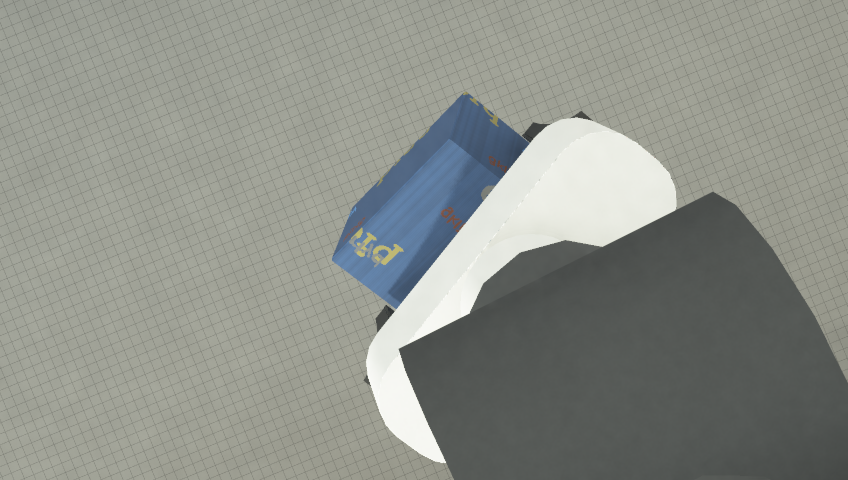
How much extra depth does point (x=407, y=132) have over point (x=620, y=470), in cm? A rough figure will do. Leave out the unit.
131

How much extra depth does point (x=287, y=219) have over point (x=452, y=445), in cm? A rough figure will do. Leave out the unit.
130

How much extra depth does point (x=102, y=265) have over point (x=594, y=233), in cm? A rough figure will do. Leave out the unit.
115

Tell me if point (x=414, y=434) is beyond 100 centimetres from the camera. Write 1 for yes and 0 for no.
0

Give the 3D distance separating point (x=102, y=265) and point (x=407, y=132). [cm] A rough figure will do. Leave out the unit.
39

